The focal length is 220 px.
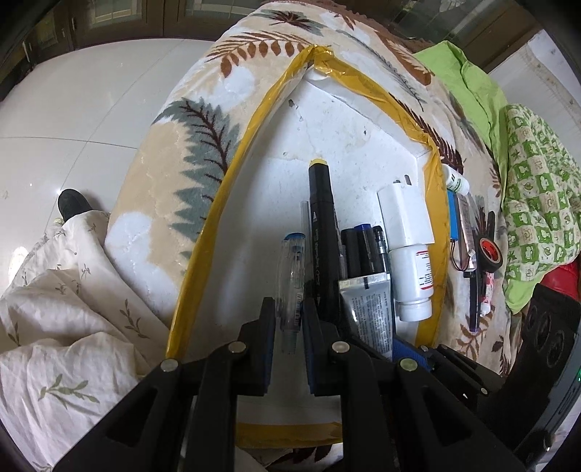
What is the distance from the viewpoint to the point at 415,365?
0.205 feet

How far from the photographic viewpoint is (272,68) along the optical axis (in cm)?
18.8

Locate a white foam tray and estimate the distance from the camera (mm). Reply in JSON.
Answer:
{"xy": [276, 189], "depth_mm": 153}

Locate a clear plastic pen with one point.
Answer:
(291, 269)

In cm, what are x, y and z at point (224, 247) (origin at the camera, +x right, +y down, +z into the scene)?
(-3.9, 0.2, 13.1)

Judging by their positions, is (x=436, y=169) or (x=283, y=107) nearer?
(x=283, y=107)

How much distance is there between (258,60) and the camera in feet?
0.61

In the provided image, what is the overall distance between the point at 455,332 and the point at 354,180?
219 mm

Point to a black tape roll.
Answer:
(488, 254)

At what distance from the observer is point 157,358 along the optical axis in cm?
10.9

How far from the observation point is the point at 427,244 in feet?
0.56

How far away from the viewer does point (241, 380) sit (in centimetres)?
6.5

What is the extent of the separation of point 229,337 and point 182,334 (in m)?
0.04

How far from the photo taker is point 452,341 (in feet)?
0.65

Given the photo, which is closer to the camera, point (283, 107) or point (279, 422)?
point (279, 422)

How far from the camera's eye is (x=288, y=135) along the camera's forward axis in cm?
16.6

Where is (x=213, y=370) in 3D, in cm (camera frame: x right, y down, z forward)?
(-2.6, 4.3, 6.5)

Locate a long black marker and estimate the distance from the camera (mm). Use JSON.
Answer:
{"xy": [321, 225], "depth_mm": 148}

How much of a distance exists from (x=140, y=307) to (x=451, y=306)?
305 millimetres

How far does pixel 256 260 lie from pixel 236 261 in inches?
0.48

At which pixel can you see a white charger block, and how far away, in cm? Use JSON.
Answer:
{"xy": [403, 214], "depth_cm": 17.0}

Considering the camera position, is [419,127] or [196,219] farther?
[419,127]
